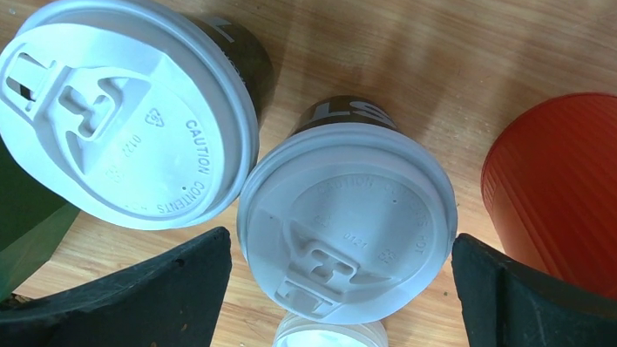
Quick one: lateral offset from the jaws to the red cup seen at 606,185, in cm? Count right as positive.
+10.2

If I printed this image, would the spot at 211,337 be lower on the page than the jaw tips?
yes

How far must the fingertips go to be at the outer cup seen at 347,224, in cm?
2.1

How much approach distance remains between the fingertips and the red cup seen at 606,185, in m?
0.012

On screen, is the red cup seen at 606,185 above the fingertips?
yes

